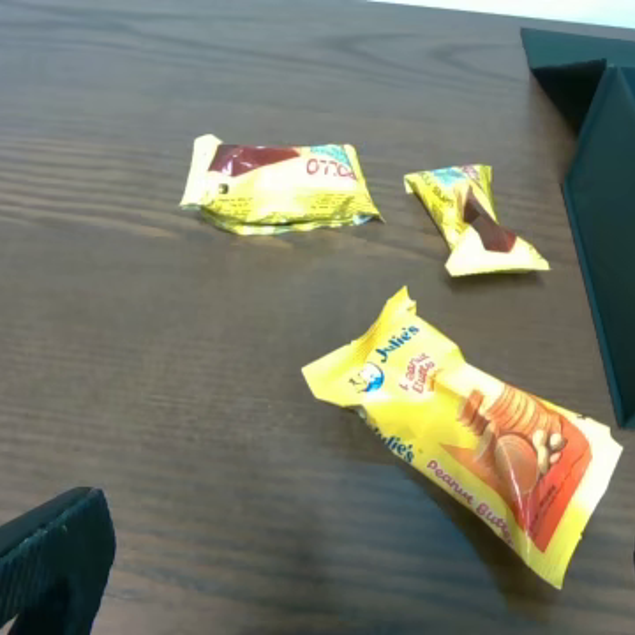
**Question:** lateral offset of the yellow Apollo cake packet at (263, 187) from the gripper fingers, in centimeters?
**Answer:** My estimate is 5.6 centimeters to the left.

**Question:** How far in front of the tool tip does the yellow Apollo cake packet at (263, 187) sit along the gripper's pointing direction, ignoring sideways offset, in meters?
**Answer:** 0.227 meters in the pointing direction.

